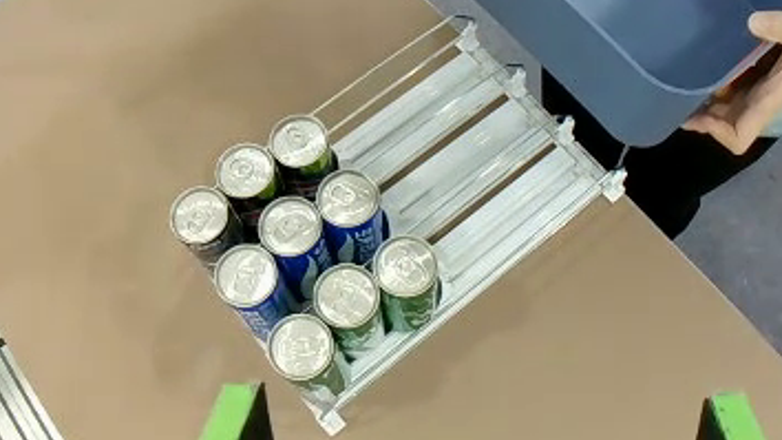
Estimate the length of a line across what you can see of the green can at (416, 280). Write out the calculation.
Real size ≈ 4.5 cm
Opposite edges: (381, 288), (437, 277)
Apparent size = √((437 − 381)² + (288 − 277)²) = 57 px
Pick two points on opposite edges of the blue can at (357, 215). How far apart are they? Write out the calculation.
Real size ≈ 4.8 cm
Opposite edges: (323, 227), (380, 209)
Apparent size = √((380 − 323)² + (227 − 209)²) = 60 px
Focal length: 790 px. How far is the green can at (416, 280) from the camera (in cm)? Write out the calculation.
Depth = focal length × real size / apparent size = 790 × 4.5 / 57 = 62.4 cm
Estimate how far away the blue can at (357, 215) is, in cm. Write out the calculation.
Depth = focal length × real size / apparent size = 790 × 4.8 / 60 = 63.2 cm
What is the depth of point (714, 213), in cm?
180.7
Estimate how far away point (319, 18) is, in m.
0.879
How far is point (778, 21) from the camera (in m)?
0.494
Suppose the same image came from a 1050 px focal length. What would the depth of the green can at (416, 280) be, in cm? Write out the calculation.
Depth = focal length × real size / apparent size = 1050 × 4.5 / 57 = 82.9 cm
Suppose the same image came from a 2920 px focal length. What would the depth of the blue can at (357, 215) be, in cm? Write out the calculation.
Depth = focal length × real size / apparent size = 2920 × 4.8 / 60 = 233.6 cm
